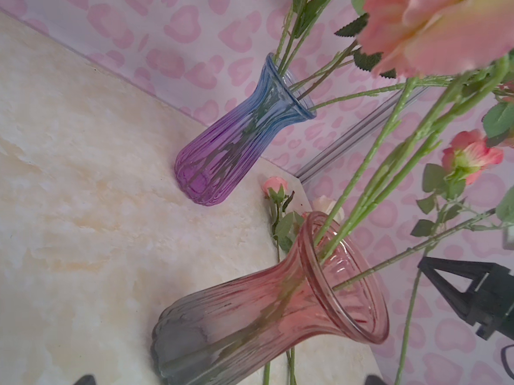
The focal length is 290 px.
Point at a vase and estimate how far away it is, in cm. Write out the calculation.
Position in the image: (225, 329)
Endpoints: (152, 342), (359, 273)
Span in the image = √((359 - 152)² + (342 - 273)²) = 218 px
Physical span ≈ 21.5 cm
Depth = focal length × physical span / span in the image = 290 × 21.5 / 218 = 28.6 cm
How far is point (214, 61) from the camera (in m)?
0.577
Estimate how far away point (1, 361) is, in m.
0.227
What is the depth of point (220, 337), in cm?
26.3
